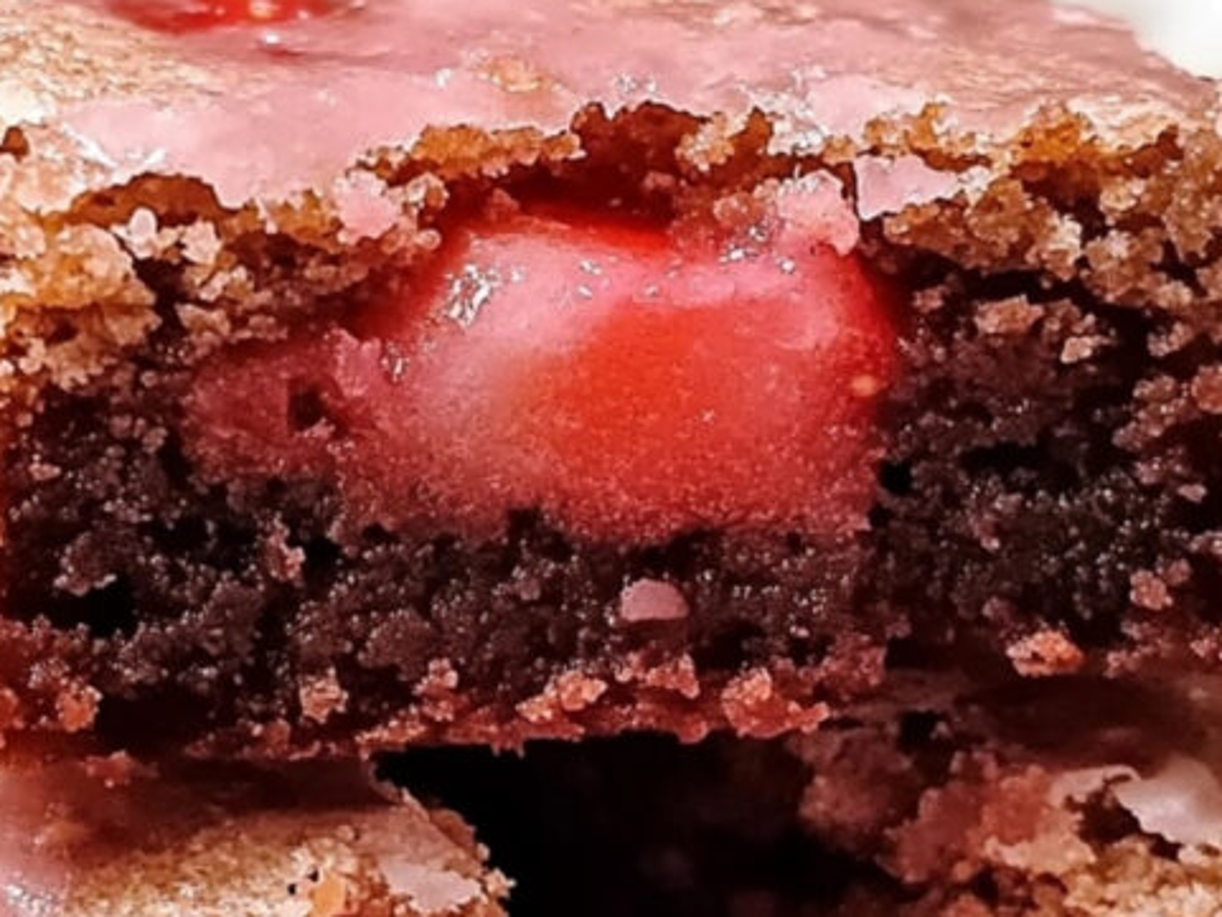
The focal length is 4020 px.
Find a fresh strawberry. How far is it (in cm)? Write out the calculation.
Position in the image: (590, 379)
Endpoints: (189, 415), (895, 359)
Apparent size = √((895 − 189)² + (415 − 359)²) = 708 px
True size ≈ 2.6 cm
Distance = focal length × true size ÷ apparent size = 4020 × 2.6 ÷ 708 = 14.8 cm
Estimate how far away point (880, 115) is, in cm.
14.6
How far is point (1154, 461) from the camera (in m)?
0.151
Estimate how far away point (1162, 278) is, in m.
0.148
